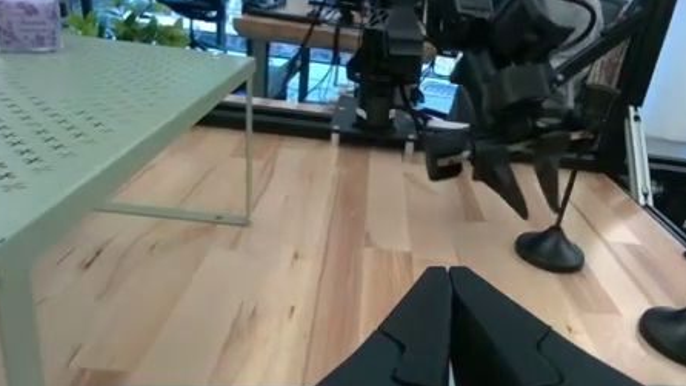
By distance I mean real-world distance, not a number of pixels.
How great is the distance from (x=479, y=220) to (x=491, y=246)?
0.06 meters

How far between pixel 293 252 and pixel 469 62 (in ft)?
0.88

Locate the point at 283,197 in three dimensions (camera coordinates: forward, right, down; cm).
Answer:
(57.5, -6.4, 0.6)

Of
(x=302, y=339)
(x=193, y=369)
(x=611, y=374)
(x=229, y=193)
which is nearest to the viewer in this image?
(x=611, y=374)

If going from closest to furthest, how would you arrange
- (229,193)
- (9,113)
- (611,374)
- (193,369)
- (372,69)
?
(611,374), (9,113), (193,369), (229,193), (372,69)

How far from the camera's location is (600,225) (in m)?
0.58

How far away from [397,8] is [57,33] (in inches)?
14.23

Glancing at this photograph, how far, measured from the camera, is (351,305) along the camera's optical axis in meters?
0.40

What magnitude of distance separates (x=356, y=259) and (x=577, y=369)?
1.344 feet

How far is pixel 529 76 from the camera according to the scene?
1.548 feet

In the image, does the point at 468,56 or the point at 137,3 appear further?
the point at 137,3

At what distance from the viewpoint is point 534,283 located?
448mm

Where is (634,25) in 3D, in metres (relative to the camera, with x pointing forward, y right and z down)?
(0.671, 0.418, -0.242)

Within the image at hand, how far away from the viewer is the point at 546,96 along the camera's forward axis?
18.83 inches

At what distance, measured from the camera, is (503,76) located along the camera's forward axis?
0.48 m

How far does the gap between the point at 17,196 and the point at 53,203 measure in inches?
0.51

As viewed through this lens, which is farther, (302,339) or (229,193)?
(229,193)

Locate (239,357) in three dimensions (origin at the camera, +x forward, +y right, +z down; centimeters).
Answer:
(34.1, -6.8, 11.0)

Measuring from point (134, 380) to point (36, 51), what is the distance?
24.2cm

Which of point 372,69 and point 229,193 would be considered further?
point 372,69

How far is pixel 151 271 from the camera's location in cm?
42.6

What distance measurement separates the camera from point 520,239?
50.8 centimetres

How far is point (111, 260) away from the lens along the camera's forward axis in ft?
1.43
